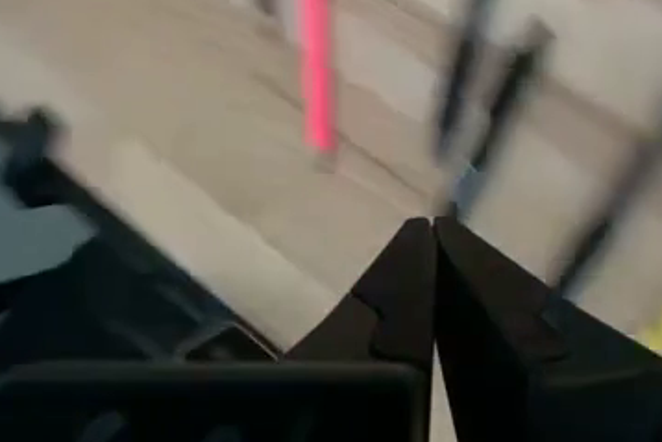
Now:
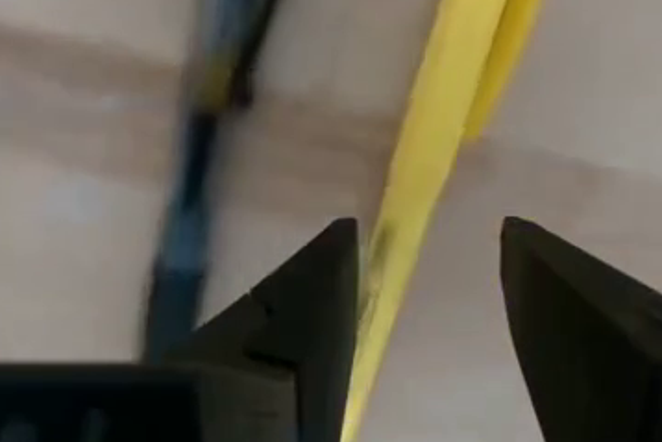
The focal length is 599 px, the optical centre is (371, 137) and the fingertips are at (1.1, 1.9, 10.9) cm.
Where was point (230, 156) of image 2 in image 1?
[652, 180]
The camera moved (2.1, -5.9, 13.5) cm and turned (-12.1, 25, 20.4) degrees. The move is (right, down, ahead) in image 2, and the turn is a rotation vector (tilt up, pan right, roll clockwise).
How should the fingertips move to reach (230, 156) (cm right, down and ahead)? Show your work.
In image 1: (652, 180)
Lens distortion: small
With the camera's turn undone = (652, 180) rotated by (12.1, -25, -20.4) degrees = (355, 6)
Shift in y = 6 - 156 = -150 px
Pixels from centre = 6 - 137 = -131 px
Depth = (focal length * move down - pixels from centre * move ahead) / shift = (599 * (-5.9) - (-131) * 13.5) / (-150) = (-3534.1 - (-1768.5)) / (-150) = -1765.6 / (-150) = 11.8 cm
Right of the camera = (x - centre x) * depth / focal length = (230 - 371) * 11.8 / 599 = -2.8 cm
Down from the camera = (y - centre y) * depth / focal length = (156 - 137) * 11.8 / 599 = 0.4 cm
From the fingertips = (right, down, depth) - fingertips = (-2.8, 0.4, 11.8) - (1.1, 1.9, 10.9) = (-3.9, -1.5, 0.9) cm
Between the fingers? maybe
